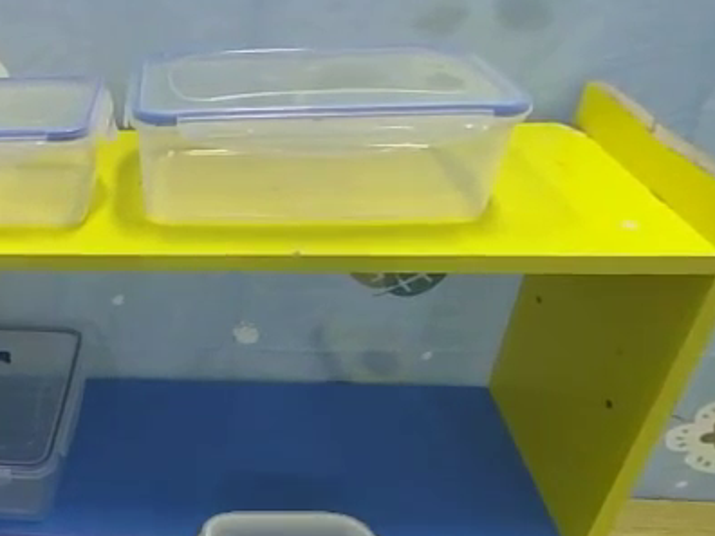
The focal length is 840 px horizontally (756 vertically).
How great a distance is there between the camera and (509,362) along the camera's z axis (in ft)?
2.484

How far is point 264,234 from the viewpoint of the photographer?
47.3cm

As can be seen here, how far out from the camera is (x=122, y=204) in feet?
1.629

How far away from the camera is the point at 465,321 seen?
782 millimetres

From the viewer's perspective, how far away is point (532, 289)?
2.350ft

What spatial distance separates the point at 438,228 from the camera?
492 mm

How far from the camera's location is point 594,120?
64.3 cm

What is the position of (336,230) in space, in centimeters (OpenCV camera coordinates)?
(-1.1, -2.3, 47.8)

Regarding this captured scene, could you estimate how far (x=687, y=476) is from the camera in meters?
0.910

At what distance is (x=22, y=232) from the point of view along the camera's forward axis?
1.492ft
